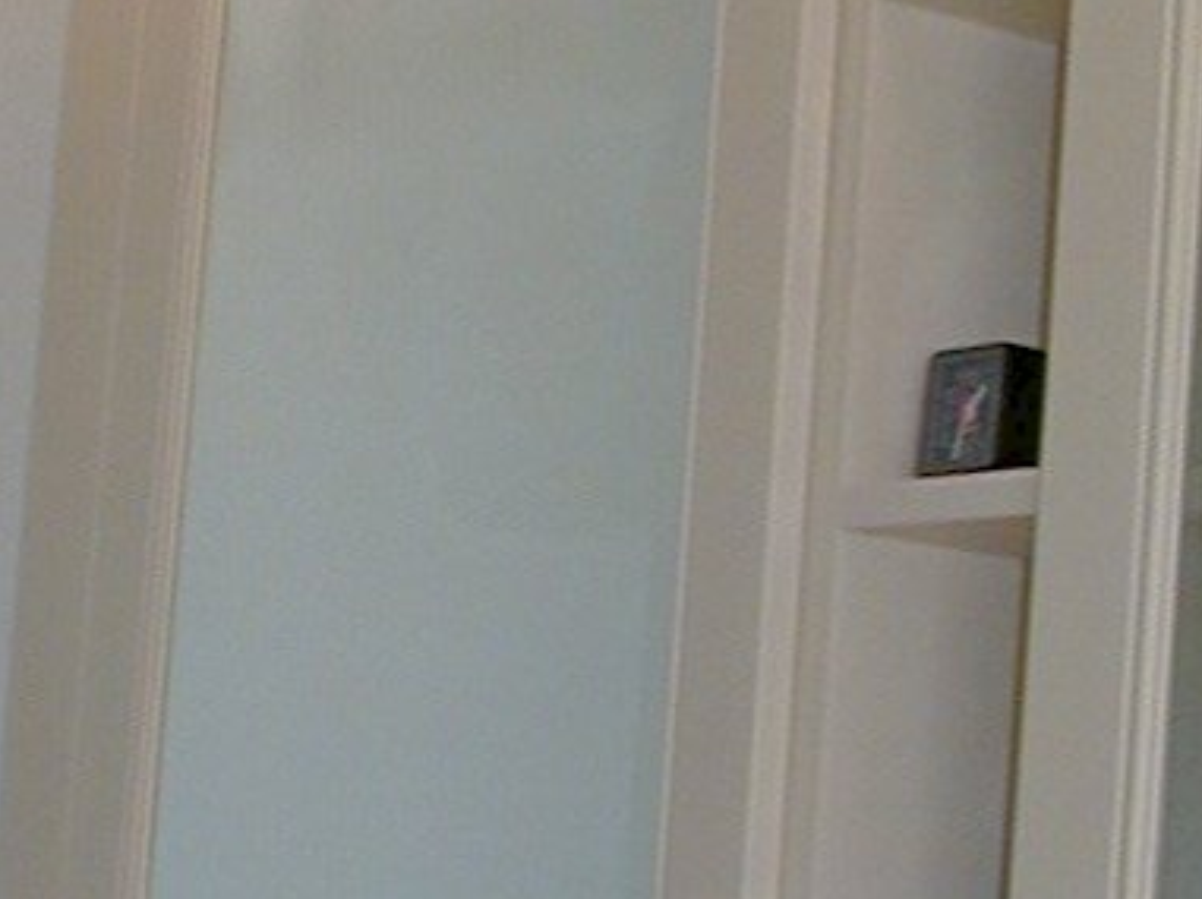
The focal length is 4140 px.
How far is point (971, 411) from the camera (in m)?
1.946
